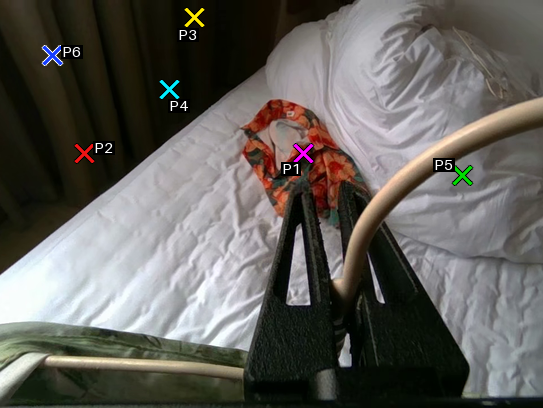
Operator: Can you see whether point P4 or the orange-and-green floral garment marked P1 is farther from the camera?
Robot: point P4
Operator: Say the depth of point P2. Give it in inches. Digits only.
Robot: 60.4
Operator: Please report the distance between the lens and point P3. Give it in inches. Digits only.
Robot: 66.8
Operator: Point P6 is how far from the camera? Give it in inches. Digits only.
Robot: 50.1
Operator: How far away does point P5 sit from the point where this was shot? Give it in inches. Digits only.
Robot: 31.6
